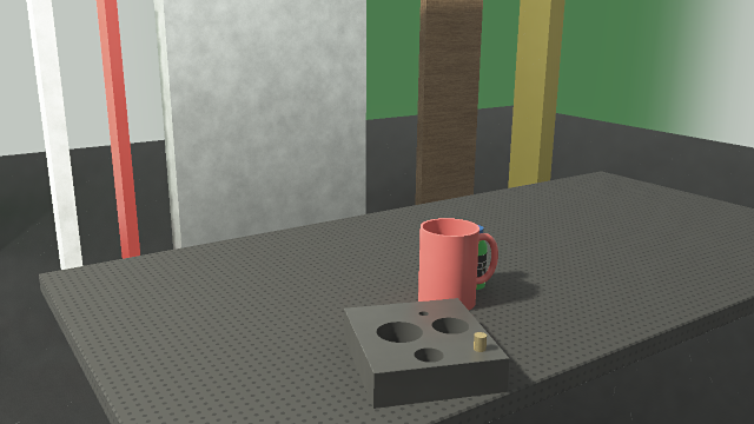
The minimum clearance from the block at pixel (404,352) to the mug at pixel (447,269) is 0.042 meters.
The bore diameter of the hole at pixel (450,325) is 0.044 meters.
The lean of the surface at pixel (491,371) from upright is 0°.
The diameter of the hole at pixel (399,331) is 0.054 meters.
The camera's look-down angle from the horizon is 17°.
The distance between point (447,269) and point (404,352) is 0.204 meters.
